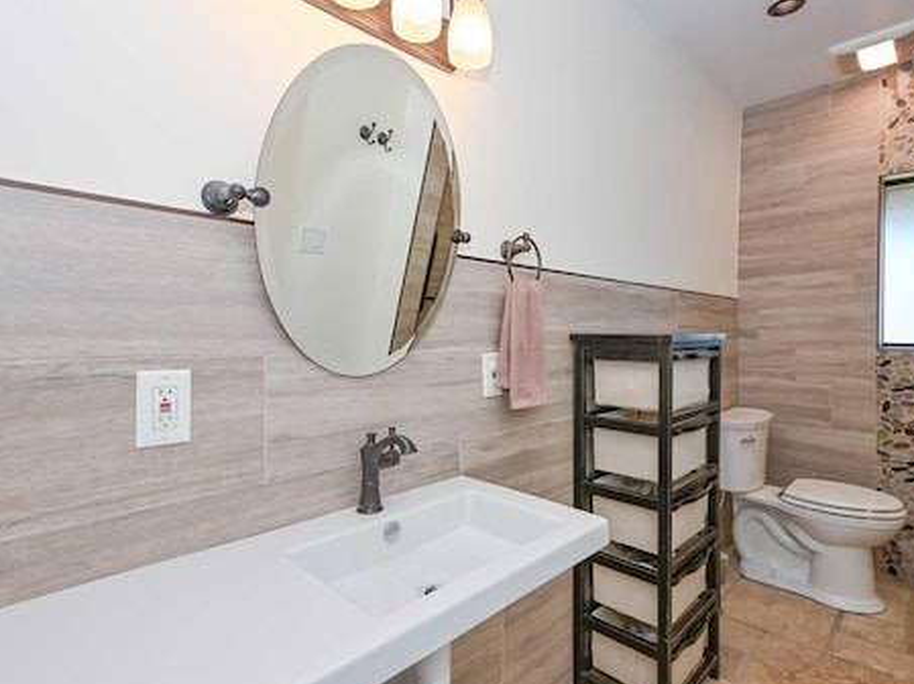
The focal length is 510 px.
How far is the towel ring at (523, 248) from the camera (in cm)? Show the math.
Edge pixels: (503, 241), (539, 280)
Physical size: about 15.6 cm
Size in pixels = sqrt((539 - 503)^2 + (280 - 241)^2) = 53 px
Depth = focal length * physical size / size in pixels = 510 * 15.6 / 53 = 150.1 cm
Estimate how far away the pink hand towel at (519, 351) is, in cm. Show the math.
Edge pixels: (519, 276), (522, 410)
Physical size: about 37.1 cm
Size in pixels = sqrt((522 - 519)^2 + (410 - 276)^2) = 134 px
Depth = focal length * physical size / size in pixels = 510 * 37.1 / 134 = 141.2 cm
